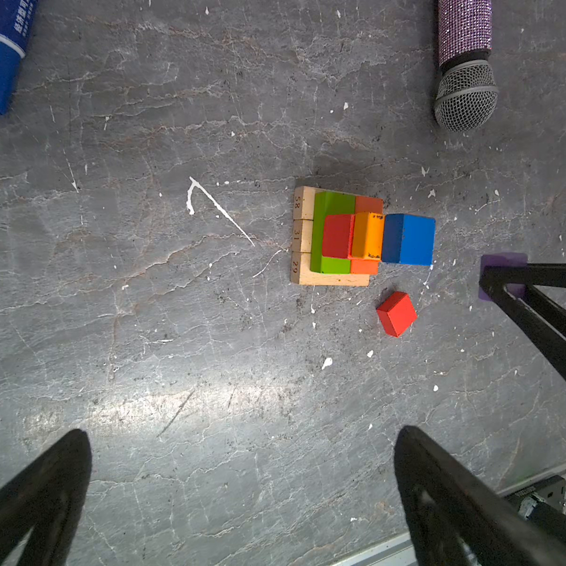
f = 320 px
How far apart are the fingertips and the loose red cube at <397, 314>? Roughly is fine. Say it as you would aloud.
twenty-six centimetres
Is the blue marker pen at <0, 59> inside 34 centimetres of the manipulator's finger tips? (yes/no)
yes
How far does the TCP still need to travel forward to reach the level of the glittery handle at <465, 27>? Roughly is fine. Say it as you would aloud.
twenty-eight centimetres
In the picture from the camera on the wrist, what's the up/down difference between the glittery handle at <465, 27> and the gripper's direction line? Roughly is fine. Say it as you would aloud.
fourteen centimetres up
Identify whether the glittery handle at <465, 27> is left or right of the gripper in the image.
right
